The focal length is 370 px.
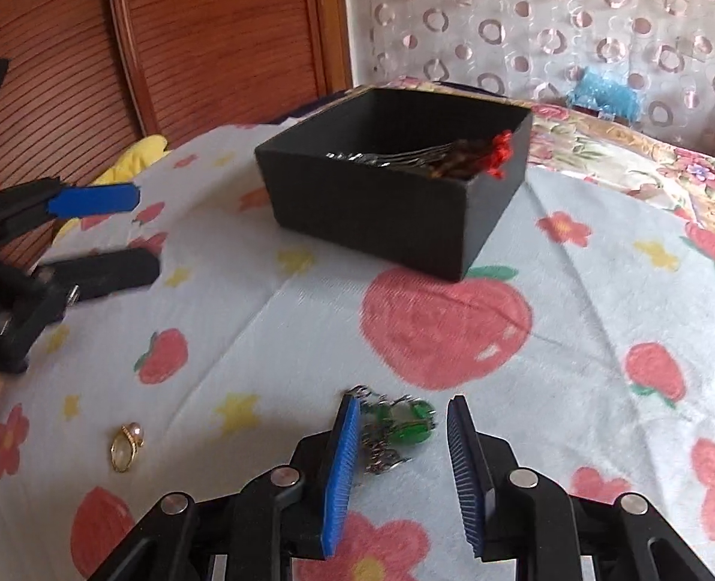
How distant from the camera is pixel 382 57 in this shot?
193.9 centimetres

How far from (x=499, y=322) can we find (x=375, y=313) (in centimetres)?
5.7

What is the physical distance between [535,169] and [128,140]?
3.105ft

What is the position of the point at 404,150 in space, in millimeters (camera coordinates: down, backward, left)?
(-109, -274, -34)

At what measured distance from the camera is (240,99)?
989mm

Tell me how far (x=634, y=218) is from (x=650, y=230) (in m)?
0.015

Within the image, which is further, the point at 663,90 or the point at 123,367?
the point at 663,90

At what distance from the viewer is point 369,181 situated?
0.166m

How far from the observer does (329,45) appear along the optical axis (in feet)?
3.843

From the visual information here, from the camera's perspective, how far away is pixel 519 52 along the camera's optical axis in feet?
4.947

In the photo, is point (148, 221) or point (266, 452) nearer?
point (266, 452)

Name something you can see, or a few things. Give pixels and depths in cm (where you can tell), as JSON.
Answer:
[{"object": "jewelry box", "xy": [406, 212], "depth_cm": 16.5}, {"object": "gold ring", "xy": [127, 446]}]

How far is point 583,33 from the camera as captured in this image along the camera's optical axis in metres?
1.247

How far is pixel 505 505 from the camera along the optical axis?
64mm

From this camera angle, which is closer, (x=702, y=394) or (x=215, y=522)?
(x=215, y=522)

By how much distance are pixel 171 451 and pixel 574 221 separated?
25.6 cm

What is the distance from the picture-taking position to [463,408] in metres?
0.105

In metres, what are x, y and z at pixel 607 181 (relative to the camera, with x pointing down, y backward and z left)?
(-0.289, -0.745, -0.614)
